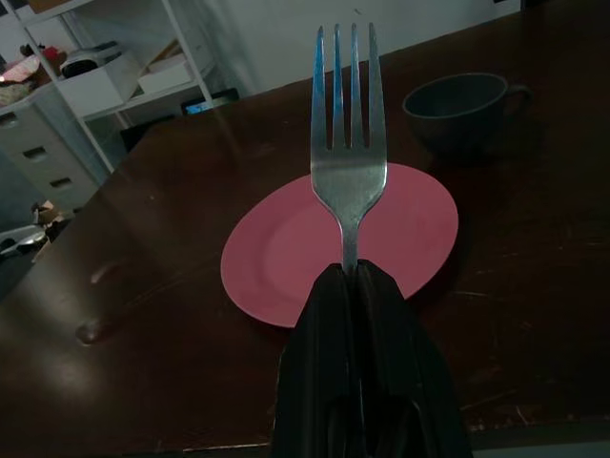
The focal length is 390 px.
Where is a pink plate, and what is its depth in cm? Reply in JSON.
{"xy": [287, 240], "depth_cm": 33.9}
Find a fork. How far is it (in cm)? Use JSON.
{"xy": [348, 174], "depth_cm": 12.0}
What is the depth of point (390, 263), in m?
0.278
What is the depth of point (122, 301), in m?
0.374
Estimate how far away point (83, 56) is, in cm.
123.8
